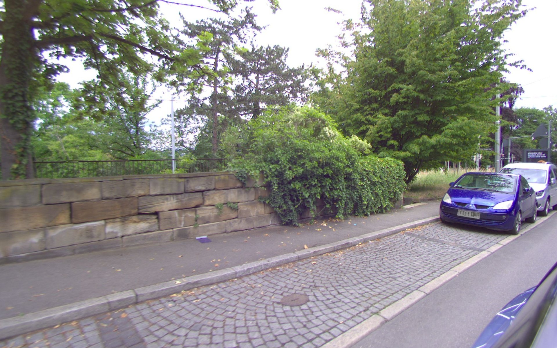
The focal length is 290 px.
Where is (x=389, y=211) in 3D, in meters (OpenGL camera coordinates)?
(3.40, -1.17, -8.57)

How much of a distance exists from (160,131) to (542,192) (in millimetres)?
23689

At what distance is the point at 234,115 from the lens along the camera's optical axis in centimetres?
2756

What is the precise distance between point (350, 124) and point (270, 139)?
844cm

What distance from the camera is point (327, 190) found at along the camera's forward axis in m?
6.70

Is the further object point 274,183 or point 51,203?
point 274,183

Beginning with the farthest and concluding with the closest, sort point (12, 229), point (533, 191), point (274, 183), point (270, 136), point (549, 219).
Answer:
point (549, 219), point (533, 191), point (270, 136), point (274, 183), point (12, 229)

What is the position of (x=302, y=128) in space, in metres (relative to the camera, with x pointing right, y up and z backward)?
(0.67, 0.97, -6.89)

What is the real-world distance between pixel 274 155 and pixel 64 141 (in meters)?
26.5

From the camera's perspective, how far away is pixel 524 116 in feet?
188

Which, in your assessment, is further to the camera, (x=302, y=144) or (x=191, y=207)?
(x=302, y=144)

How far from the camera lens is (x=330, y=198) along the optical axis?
6.92 m

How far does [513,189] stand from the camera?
23.7 feet

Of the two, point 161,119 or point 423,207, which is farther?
point 161,119

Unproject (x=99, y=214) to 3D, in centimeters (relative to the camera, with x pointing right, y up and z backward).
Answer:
(-252, -60, -413)

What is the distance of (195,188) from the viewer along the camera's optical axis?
5.08 meters

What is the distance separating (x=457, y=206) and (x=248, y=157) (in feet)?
17.9

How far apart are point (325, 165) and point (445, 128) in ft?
28.7

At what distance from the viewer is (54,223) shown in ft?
12.5

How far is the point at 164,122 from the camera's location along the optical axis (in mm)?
26950

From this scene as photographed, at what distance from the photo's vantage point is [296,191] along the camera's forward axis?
6.26 meters

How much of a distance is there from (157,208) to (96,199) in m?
0.87

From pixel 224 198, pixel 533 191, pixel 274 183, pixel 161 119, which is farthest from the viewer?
pixel 161 119
